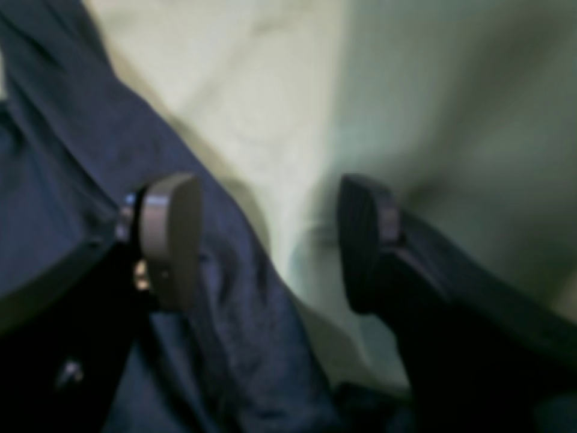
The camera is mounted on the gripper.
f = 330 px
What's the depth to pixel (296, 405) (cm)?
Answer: Its depth is about 13.1cm.
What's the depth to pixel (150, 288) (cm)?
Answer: Its depth is about 8.5cm.
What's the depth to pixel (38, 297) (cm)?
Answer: Its depth is about 5.7cm.
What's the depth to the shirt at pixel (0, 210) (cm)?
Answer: Its depth is about 16.6cm.
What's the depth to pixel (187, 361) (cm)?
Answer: Its depth is about 13.9cm.
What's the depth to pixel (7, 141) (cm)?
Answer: Its depth is about 17.0cm.
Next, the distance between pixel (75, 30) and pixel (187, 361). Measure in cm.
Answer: Around 18.7cm, point to point.
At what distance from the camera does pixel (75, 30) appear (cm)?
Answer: I'd say 17.6cm.
